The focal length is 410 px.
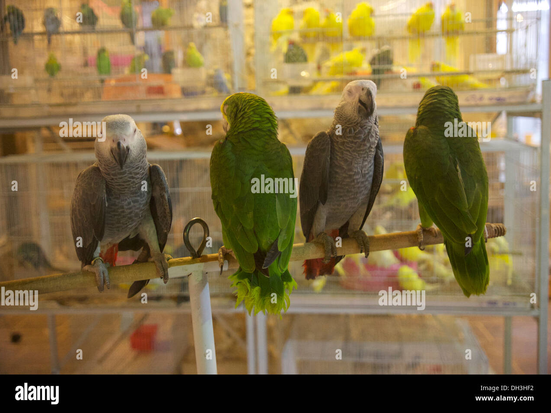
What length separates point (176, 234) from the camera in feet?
5.82

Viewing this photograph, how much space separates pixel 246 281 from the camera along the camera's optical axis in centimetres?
74

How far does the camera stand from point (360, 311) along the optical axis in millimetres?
1687

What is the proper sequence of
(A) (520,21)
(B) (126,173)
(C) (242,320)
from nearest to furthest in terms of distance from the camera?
1. (B) (126,173)
2. (A) (520,21)
3. (C) (242,320)

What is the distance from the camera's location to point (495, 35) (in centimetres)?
169

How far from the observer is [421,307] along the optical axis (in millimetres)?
1621

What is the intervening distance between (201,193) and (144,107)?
0.41 m

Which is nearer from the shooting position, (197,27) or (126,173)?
(126,173)

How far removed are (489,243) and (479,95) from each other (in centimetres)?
61

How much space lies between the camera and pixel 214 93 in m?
1.70

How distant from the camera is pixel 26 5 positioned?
5.46 feet

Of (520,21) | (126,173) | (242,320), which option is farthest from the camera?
(242,320)

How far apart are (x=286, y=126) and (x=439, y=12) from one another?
0.82m

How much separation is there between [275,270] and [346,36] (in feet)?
4.55

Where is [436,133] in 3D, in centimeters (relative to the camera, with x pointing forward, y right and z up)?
(78, 30, 14)

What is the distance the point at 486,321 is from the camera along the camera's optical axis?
250cm

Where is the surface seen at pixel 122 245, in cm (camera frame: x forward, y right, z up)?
(97, -36, -9)

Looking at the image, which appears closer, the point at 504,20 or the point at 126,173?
the point at 126,173

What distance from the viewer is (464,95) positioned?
5.17ft

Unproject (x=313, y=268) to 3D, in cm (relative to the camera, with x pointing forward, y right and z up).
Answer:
(95, 9, -14)

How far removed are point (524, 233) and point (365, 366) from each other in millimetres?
885

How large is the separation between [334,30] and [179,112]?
73 cm

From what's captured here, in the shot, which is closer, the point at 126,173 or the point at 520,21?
the point at 126,173
